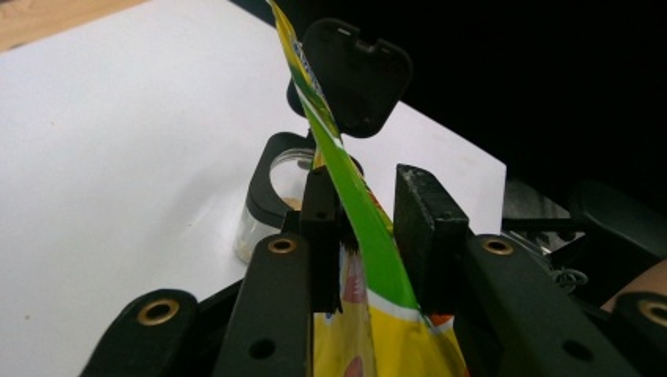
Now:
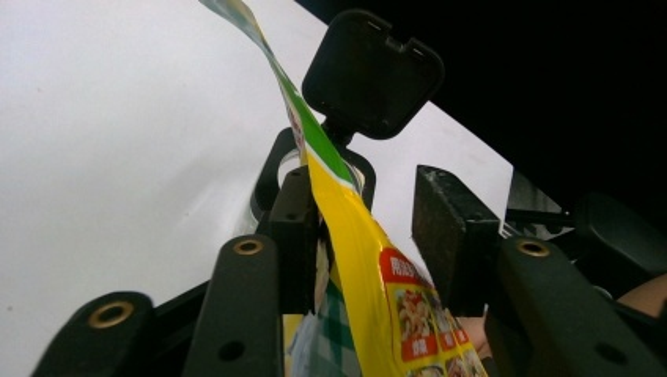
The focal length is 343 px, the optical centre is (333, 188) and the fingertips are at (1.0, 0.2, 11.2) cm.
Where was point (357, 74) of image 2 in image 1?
[334, 77]
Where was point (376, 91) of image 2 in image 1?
[354, 91]
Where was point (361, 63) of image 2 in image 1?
[336, 67]
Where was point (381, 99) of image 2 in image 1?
[359, 98]
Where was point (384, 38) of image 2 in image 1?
[354, 41]
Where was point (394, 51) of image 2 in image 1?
[363, 51]
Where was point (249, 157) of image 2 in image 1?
[245, 172]
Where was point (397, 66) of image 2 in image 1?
[368, 66]
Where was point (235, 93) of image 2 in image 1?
[228, 114]
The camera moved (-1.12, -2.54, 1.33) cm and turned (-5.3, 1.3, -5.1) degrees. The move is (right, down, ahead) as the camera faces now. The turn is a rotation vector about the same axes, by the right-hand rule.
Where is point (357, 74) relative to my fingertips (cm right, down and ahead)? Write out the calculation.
In image 1: (334, 77)
Lens distortion: small
Corrected for the turn = (334, 77) rotated by (5.3, -1.3, 5.1) degrees = (338, 41)
Disparity in y = 41 - 74 = -33 px
Pixels from centre = 41 - 188 = -147 px
Depth = (focal length * move down - pixels from centre * move ahead) / disparity = (343 * (-2.54) - (-147) * 1.33) / (-33) = (-871.22 - (-195.51)) / (-33) = -675.71 / (-33) = 20.5 cm
Right of the camera = (x - centre x) * depth / focal length = (357 - 333) * 20.5 / 343 = 1.4 cm
Down from the camera = (y - centre y) * depth / focal length = (74 - 188) * 20.5 / 343 = -6.8 cm
From the fingertips = (right, down, depth) - fingertips = (1.4, -6.8, 20.5) - (1.0, 0.2, 11.2) = (0.4, -7.0, 9.3) cm
Would the fingertips close on that exact spot? no
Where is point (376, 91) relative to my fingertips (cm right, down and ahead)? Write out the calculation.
In image 1: (354, 91)
Lens distortion: small
Corrected for the turn = (354, 91) rotated by (5.3, -1.3, 5.1) degrees = (357, 58)
Disparity in y = 58 - 91 = -33 px
Pixels from centre = 58 - 188 = -130 px
Depth = (focal length * move down - pixels from centre * move ahead) / disparity = (343 * (-2.54) - (-130) * 1.33) / (-33) = (-871.22 - (-172.9)) / (-33) = -698.32 / (-33) = 21.2 cm
Right of the camera = (x - centre x) * depth / focal length = (376 - 333) * 21.2 / 343 = 2.7 cm
Down from the camera = (y - centre y) * depth / focal length = (91 - 188) * 21.2 / 343 = -6.0 cm
From the fingertips = (right, down, depth) - fingertips = (2.7, -6.0, 21.2) - (1.0, 0.2, 11.2) = (1.7, -6.2, 10.0) cm
Would the fingertips close on that exact spot? no
